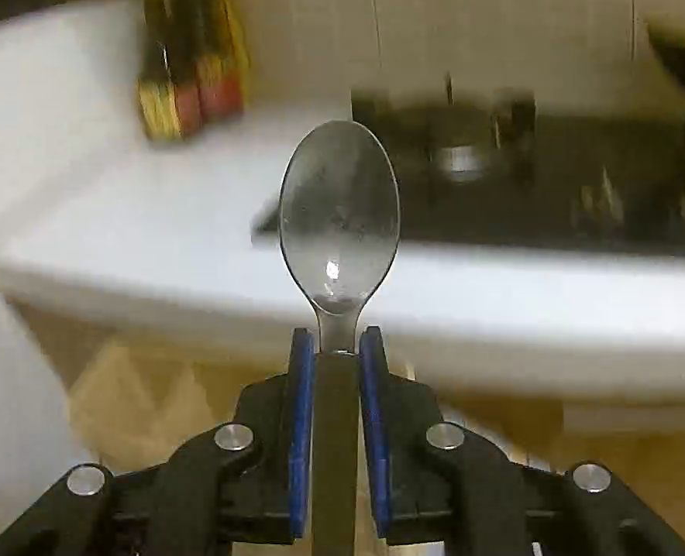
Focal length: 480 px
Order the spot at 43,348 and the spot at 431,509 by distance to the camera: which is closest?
the spot at 431,509

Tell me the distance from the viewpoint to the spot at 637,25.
roughly 58.9 cm

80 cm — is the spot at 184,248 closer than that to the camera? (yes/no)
yes

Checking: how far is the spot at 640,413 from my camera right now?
roughly 30.5 cm

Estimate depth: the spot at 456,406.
roughly 36.3 cm

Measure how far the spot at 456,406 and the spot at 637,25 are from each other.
roughly 67.9 cm

